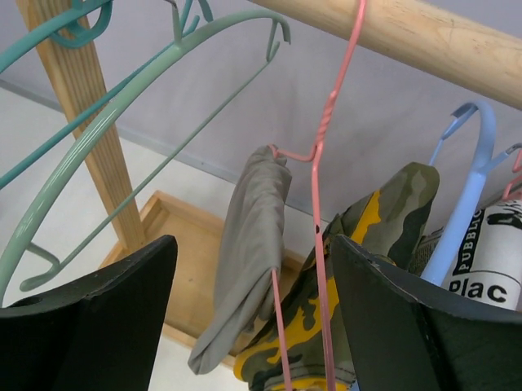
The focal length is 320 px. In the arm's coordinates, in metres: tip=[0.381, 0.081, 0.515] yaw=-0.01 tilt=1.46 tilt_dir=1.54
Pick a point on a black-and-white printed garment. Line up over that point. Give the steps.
Black-and-white printed garment: pixel (497, 261)
Spot straight below the gripper: (211, 343)
Offset right in the picture ≈ 0.238 m
Offset up in the picture ≈ 0.042 m
Picture right, in the arm's axes = (cos(yaw), sin(yaw)) = (cos(-0.01), sin(-0.01)) = (1.000, -0.010)
Picture up, in the arm's axes = (-sin(yaw), cos(yaw)) = (0.010, 1.000)
Move = offset right × picture right + offset up × picture up = 0.238 × (1.000, -0.010) + 0.042 × (0.010, 1.000) = (0.238, 0.040) m
New position = tip + move = (0.381, 0.081) + (0.238, 0.040) = (0.619, 0.121) m
Distance to move = √(0.238² + 0.040²) = 0.241 m
Already lined up (within 0.02 m)? 0.241 ≥ 0.02, so no
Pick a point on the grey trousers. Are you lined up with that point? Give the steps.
Grey trousers: pixel (249, 261)
Spot straight below the gripper: (211, 343)
Offset right in the picture ≈ 0.026 m
Offset up in the picture ≈ 0.061 m
Picture right, in the arm's axes = (cos(yaw), sin(yaw)) = (cos(-0.01), sin(-0.01)) = (1.000, -0.010)
Picture up, in the arm's axes = (-sin(yaw), cos(yaw)) = (0.010, 1.000)
Move = offset right × picture right + offset up × picture up = 0.026 × (1.000, -0.010) + 0.061 × (0.010, 1.000) = (0.027, 0.061) m
New position = tip + move = (0.381, 0.081) + (0.027, 0.061) = (0.408, 0.142) m
Distance to move = √(0.027² + 0.061²) = 0.067 m
Lined up (within 0.02 m)? 0.067 ≥ 0.02, so no
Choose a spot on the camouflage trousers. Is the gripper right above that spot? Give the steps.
Camouflage trousers: pixel (383, 236)
Spot straight below the gripper: (211, 343)
Offset right in the picture ≈ 0.147 m
Offset up in the picture ≈ 0.072 m
Picture right, in the arm's axes = (cos(yaw), sin(yaw)) = (cos(-0.01), sin(-0.01)) = (1.000, -0.010)
Picture up, in the arm's axes = (-sin(yaw), cos(yaw)) = (0.010, 1.000)
Move = offset right × picture right + offset up × picture up = 0.147 × (1.000, -0.010) + 0.072 × (0.010, 1.000) = (0.148, 0.071) m
New position = tip + move = (0.381, 0.081) + (0.148, 0.071) = (0.529, 0.152) m
Distance to move = √(0.148² + 0.071²) = 0.164 m
Lined up (within 0.02 m)? 0.164 ≥ 0.02, so no
